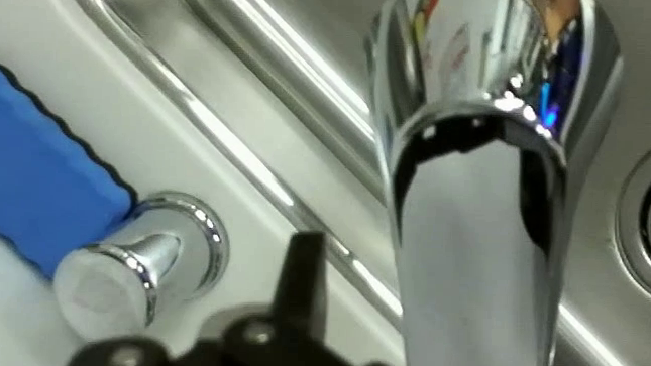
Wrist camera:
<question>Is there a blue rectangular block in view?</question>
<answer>yes</answer>
